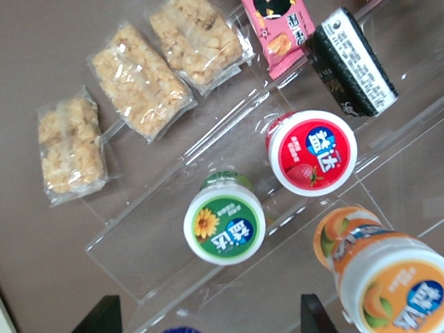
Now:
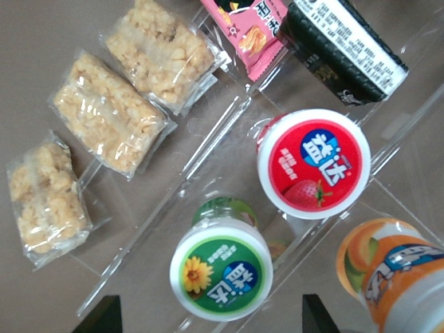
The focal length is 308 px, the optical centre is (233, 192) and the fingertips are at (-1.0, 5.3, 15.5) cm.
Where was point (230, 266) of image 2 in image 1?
[233, 221]
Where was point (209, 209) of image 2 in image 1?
[218, 177]
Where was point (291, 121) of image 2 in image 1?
[303, 117]
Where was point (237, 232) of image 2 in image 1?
[243, 195]
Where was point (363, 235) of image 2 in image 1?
[339, 216]
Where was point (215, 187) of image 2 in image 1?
[224, 162]
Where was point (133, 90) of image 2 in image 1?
[167, 66]
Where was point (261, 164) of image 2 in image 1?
[274, 145]
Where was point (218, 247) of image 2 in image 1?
[226, 204]
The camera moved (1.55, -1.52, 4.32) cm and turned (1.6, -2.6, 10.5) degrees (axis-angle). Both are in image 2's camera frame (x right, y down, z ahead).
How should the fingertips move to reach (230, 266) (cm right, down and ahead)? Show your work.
In image 1: (233, 221)
Lens distortion: small
Corrected for the turn = (233, 221) rotated by (-1.6, 2.6, -10.5) degrees = (253, 228)
Disparity in y = 228 − 266 = -38 px
Pixels from centre = 228 − 192 = 36 px
Depth = (focal length × move down − pixels from centre × move ahead) ÷ disparity = (308 × (-1.52) − 36 × 4.32) ÷ (-38) = (-468.16 − 155.52) ÷ (-38) = -623.68 ÷ (-38) = 16.4 cm
Right of the camera = (x − centre x) × depth ÷ focal length = (230 − 233) × 16.4 ÷ 308 = -0.2 cm
Down from the camera = (y − centre y) × depth ÷ focal length = (266 − 192) × 16.4 ÷ 308 = 3.9 cm
From the fingertips = (right, down, depth) − fingertips = (-0.2, 3.9, 16.4) − (-1.0, 5.3, 15.5) = (0.8, -1.4, 0.9) cm
Would closing now pinch that exact spot? maybe
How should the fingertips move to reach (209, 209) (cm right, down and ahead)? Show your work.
In image 1: (218, 177)
Lens distortion: small
Corrected for the turn = (218, 177) rotated by (-1.6, 2.6, -10.5) degrees = (230, 187)
Disparity in y = 187 − 209 = -22 px
Pixels from centre = 187 − 192 = -5 px
Depth = (focal length × move down − pixels from centre × move ahead) ÷ disparity = (308 × (-1.52) − (-5) × 4.32) ÷ (-22) = (-468.16 − (-21.6)) ÷ (-22) = -446.56 ÷ (-22) = 20.3 cm
Right of the camera = (x − centre x) × depth ÷ focal length = (209 − 233) × 20.3 ÷ 308 = -1.6 cm
Down from the camera = (y − centre y) × depth ÷ focal length = (209 − 192) × 20.3 ÷ 308 = 1.1 cm
From the fingertips = (right, down, depth) − fingertips = (-1.6, 1.1, 20.3) − (-1.0, 5.3, 15.5) = (-0.6, -4.2, 4.8) cm
Would closing now pinch that exact spot? no
